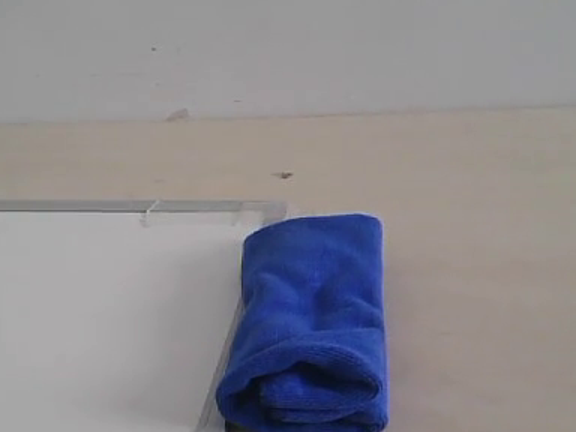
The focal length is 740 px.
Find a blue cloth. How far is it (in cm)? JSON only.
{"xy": [303, 375], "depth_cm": 34.9}
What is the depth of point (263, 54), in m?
0.647
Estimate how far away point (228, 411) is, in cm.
35.9
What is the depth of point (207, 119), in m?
0.696
